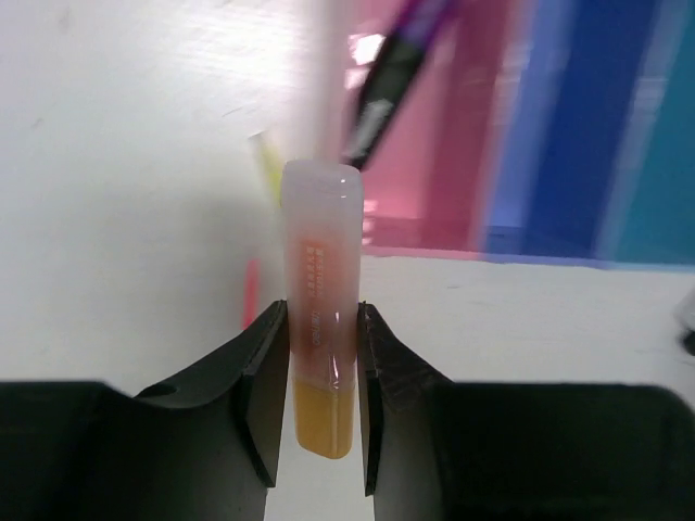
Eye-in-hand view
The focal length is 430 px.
Give your best guess for how wide the orange highlighter is. (Unit: m) Reply in plain English.
In reality, the orange highlighter is 0.022 m wide.

Can you tell me which is farther away, the pink bin or the orange highlighter? Reply in plain English.
In terms of distance to the camera, between the pink bin and the orange highlighter the larger belongs to the pink bin.

Checking: how far is the purple marker from my camera right now? (Unit: m) Reply in plain English.
The z-distance from the camera to the purple marker is 0.231 m.

